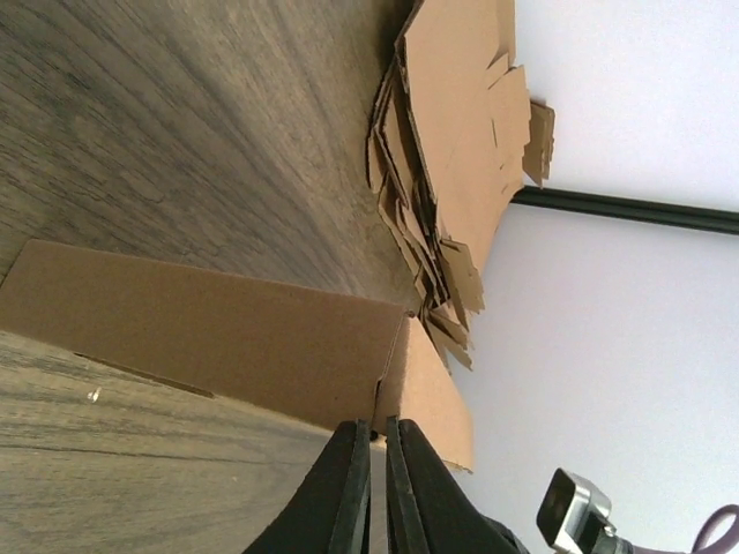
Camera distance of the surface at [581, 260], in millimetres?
838 millimetres
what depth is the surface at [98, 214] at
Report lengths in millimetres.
168 millimetres
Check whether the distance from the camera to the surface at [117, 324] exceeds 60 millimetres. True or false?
true
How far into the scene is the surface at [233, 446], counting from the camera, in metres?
0.278 metres
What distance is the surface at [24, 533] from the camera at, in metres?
0.167 metres
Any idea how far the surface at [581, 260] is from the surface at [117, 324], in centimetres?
85.0 centimetres
